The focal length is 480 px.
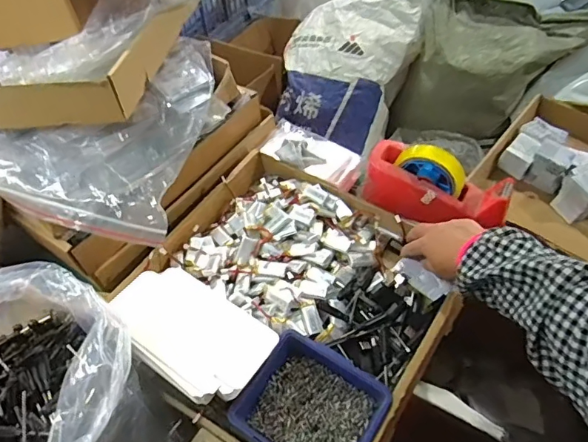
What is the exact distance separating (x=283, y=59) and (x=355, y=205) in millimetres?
917

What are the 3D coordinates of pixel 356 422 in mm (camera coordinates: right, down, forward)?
(68, 218, 519)

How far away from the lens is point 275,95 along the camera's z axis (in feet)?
4.941

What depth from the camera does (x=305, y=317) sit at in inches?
23.78

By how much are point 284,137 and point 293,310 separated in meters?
0.313

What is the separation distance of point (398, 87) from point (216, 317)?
3.865 feet

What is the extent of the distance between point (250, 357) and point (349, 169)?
36.2cm

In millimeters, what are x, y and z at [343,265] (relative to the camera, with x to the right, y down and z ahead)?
(69, 61, 662)

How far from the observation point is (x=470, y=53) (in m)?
1.339

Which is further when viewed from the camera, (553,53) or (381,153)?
(553,53)

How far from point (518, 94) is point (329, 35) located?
1.863 ft

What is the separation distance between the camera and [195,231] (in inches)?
26.87

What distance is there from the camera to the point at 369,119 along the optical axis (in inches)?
55.17

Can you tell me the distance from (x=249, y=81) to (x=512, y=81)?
0.758 m

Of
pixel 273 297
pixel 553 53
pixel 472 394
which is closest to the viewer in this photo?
pixel 273 297

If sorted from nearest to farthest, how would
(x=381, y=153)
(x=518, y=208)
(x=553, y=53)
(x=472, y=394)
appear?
(x=381, y=153), (x=518, y=208), (x=472, y=394), (x=553, y=53)

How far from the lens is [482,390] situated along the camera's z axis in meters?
1.145

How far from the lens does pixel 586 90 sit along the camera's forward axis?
1285 mm

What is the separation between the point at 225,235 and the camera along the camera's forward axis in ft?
2.255

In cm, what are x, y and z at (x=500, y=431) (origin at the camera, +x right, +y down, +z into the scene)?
(38.1, 38.8, 88.1)

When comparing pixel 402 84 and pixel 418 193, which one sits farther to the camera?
pixel 402 84

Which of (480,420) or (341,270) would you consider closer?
(341,270)

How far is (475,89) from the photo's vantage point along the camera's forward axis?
1354 mm
